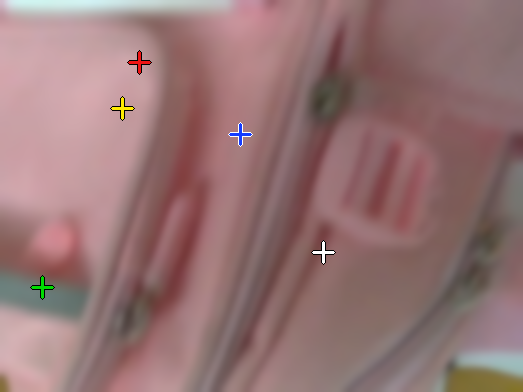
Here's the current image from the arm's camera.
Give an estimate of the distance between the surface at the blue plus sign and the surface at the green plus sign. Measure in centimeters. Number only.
6.9

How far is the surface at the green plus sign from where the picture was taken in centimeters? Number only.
17.0

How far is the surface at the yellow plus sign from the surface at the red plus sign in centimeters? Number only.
1.5

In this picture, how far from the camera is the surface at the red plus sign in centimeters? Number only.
18.2

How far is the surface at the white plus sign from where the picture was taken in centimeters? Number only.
16.9

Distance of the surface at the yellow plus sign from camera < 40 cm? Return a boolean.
true

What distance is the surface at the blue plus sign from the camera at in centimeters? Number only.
17.0

